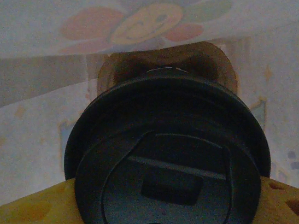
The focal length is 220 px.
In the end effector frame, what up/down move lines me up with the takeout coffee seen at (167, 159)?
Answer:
up 2.6 cm
